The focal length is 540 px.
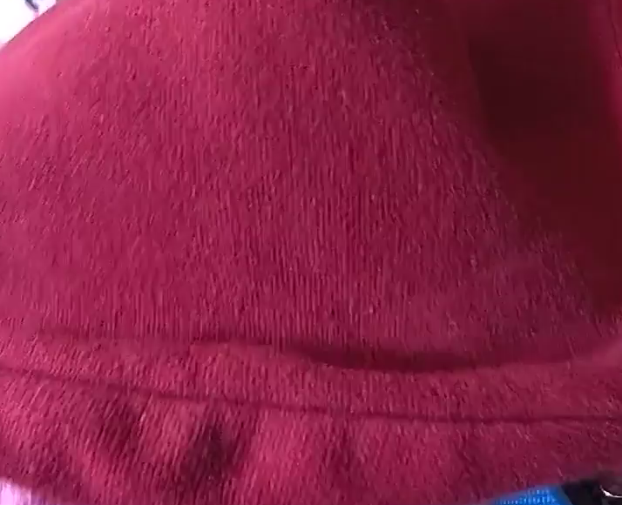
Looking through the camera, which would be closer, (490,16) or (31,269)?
(31,269)

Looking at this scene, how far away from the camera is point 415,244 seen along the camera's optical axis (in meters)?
0.09

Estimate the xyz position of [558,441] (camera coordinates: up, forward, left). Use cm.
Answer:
(-3.2, 8.1, -4.3)

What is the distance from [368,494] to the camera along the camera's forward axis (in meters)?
0.08

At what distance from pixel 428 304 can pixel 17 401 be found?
0.230ft

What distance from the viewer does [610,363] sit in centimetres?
9.2

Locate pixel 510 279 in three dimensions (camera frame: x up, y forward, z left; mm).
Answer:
(-5, 92, -36)

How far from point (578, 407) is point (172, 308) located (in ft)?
0.24

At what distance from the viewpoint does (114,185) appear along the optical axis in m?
0.09

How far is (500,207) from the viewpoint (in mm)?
89

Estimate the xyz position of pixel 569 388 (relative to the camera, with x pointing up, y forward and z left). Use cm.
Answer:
(-2.5, 8.7, -4.8)

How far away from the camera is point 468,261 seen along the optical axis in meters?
0.09

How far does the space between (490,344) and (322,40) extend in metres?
0.06

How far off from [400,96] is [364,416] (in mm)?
51

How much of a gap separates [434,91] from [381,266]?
0.03 meters

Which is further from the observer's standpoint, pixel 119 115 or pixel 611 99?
pixel 611 99

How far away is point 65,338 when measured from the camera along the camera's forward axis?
8.4cm

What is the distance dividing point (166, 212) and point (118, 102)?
2.1 centimetres

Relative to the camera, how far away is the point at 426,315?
8.8 cm

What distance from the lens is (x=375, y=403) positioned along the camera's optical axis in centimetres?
8.3

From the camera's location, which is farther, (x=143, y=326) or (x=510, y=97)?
(x=510, y=97)
